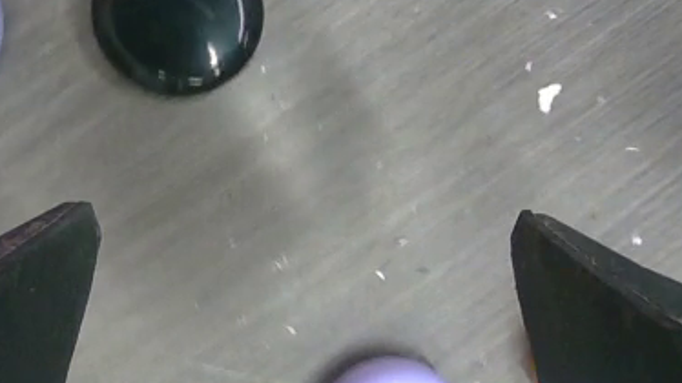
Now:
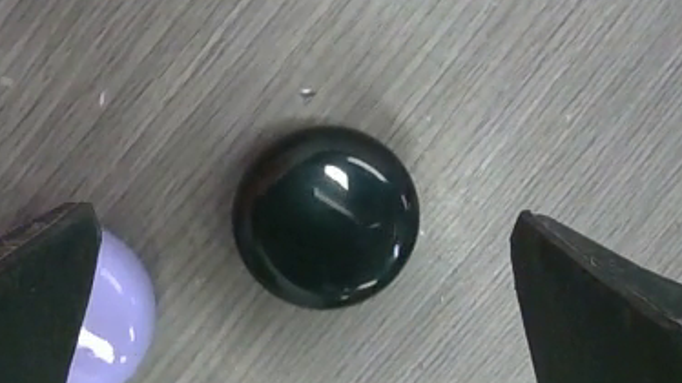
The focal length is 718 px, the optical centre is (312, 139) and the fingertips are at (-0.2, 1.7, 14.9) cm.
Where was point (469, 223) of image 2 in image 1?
[306, 75]
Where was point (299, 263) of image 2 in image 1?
[149, 45]
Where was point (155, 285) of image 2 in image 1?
[8, 36]
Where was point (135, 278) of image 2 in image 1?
out of view
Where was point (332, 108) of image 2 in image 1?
out of view
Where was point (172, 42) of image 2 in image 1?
out of view
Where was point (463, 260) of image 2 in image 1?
[292, 107]
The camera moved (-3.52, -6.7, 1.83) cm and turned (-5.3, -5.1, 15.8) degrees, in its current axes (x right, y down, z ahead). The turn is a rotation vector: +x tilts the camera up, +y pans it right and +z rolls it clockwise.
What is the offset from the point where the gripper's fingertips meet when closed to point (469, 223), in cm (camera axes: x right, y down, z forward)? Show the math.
Match in image 1: (306, 75)
Lens distortion: small
With the camera's turn undone = (306, 75) rotated by (5.3, 5.1, -15.8) degrees = (343, 3)
Parallax in y = 3 - 223 = -220 px
Pixels from centre = 3 - 139 = -136 px
Depth = (focal length * move down - pixels from centre * move ahead) / parallax = (718 * (-6.7) - (-136) * 1.83) / (-220) = (-4810.6 - (-248.88)) / (-220) = -4561.72 / (-220) = 20.7 cm
Right of the camera = (x - centre x) * depth / focal length = (469 - 312) * 20.7 / 718 = 4.5 cm
Down from the camera = (y - centre y) * depth / focal length = (223 - 139) * 20.7 / 718 = 2.4 cm
Offset = (right, down, depth) - fingertips = (4.5, 2.4, 20.7) - (-0.2, 1.7, 14.9) = (4.7, 0.7, 5.8) cm
Between the fingers? no
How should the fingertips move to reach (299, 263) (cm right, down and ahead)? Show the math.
Match in image 1: (149, 45)
Lens distortion: small
With the camera's turn undone = (149, 45) rotated by (5.3, 5.1, -15.8) degrees = (184, 19)
Parallax in y = 19 - 263 = -244 px
Pixels from centre = 19 - 139 = -120 px
Depth = (focal length * move down - pixels from centre * move ahead) / parallax = (718 * (-6.7) - (-120) * 1.83) / (-244) = (-4810.6 - (-219.6)) / (-244) = -4591 / (-244) = 18.8 cm
Right of the camera = (x - centre x) * depth / focal length = (299 - 312) * 18.8 / 718 = -0.3 cm
Down from the camera = (y - centre y) * depth / focal length = (263 - 139) * 18.8 / 718 = 3.2 cm
Offset = (right, down, depth) - fingertips = (-0.3, 3.2, 18.8) - (-0.2, 1.7, 14.9) = (-0.1, 1.5, 3.9) cm
Between the fingers? no
